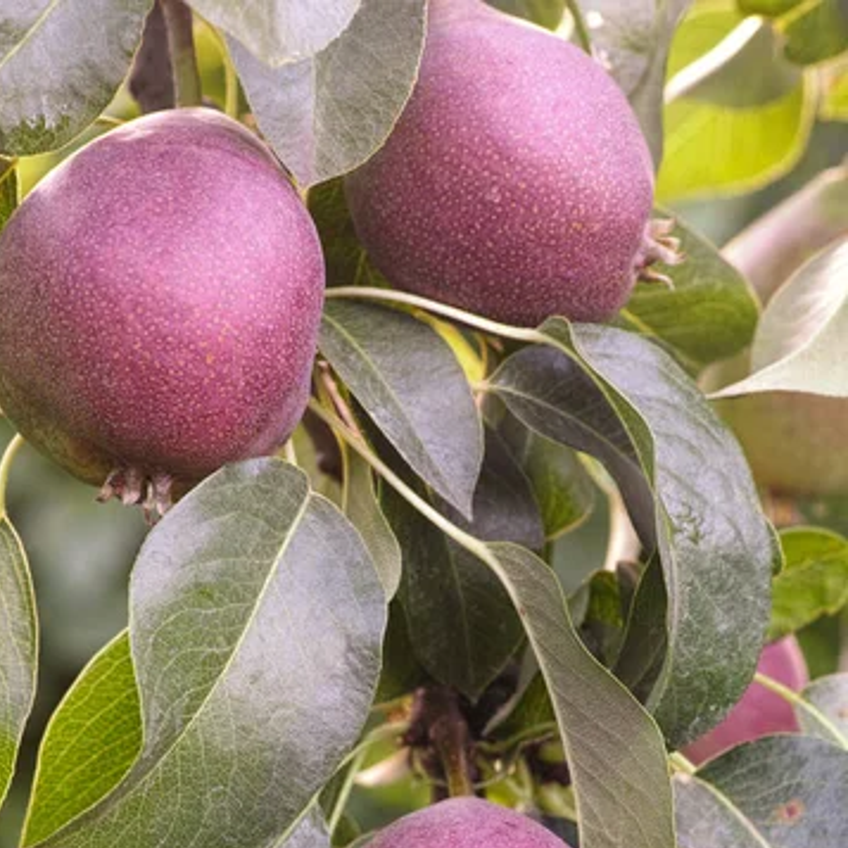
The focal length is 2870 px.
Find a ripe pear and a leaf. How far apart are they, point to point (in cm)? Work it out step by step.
Ripe pear: at (155, 305), depth: about 50.7 cm
Leaf: at (614, 811), depth: about 54.9 cm
Difference across the image: about 12.4 cm
Depth difference = 54.9 - 50.7 = 4.2 cm
Straight-line distance = sqrt(difference across the image^2 + depth difference^2) = sqrt(12.4^2 + 4.2^2) = 13.1 cm
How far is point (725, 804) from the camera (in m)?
0.587
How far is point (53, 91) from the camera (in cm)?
51.9
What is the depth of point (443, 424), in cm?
56.0
